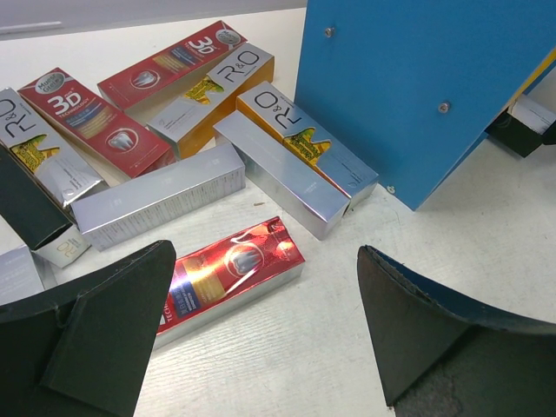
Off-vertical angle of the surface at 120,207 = 88°
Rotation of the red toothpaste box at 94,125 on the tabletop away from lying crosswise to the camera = 37°
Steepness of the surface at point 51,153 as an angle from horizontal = 2°
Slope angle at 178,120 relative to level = 1°
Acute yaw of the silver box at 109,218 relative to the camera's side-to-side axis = 30°
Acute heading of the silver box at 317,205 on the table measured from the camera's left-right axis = 44°
